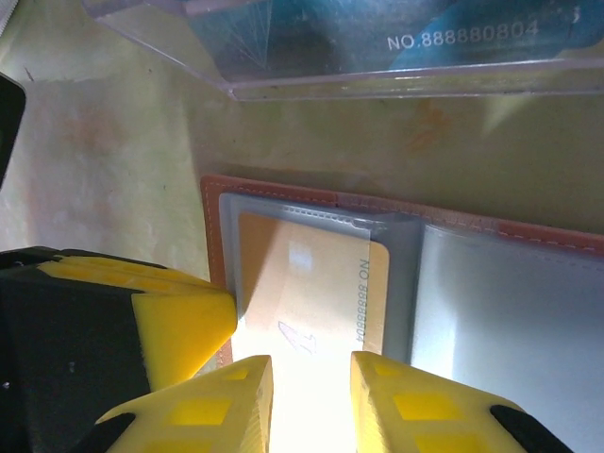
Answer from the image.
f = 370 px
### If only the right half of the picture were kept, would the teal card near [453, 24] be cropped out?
No

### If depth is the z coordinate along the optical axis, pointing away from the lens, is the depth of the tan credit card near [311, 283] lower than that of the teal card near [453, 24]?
No

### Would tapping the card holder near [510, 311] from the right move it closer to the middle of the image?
Yes

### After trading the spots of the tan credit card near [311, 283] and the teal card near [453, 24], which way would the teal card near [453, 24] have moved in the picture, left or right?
Left

